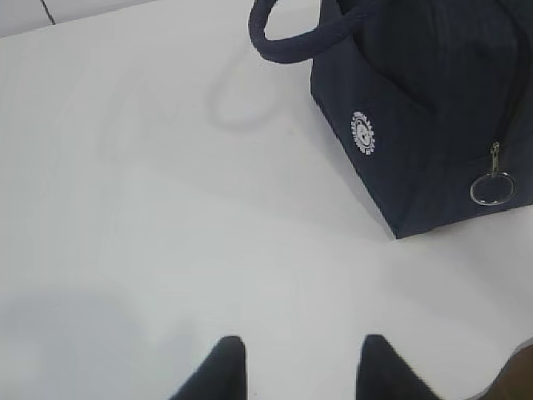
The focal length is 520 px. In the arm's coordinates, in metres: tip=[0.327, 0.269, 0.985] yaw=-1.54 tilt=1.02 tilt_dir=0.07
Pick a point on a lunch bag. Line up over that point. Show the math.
Lunch bag: pixel (449, 104)
Going straight down, the gripper lands: below the image
Gap right in the image ≈ 0.088 m
Gap up in the image ≈ 0.209 m
Image right, in the arm's axes = (cos(yaw), sin(yaw)) = (cos(-1.54), sin(-1.54)) = (0.031, -1.000)
Image up, in the arm's axes = (-sin(yaw), cos(yaw)) = (1.000, 0.031)
Move = gap right × image right + gap up × image up = 0.088 × (0.031, -1.000) + 0.209 × (1.000, 0.031) = (0.212, -0.082) m
Goal = tip + move = (0.327, 0.269) + (0.212, -0.082) = (0.539, 0.187) m
Distance to move = √(0.212² + (-0.082)²) = 0.227 m
Lined up before moving (within 0.02 m)? 0.227 ≥ 0.02, so no
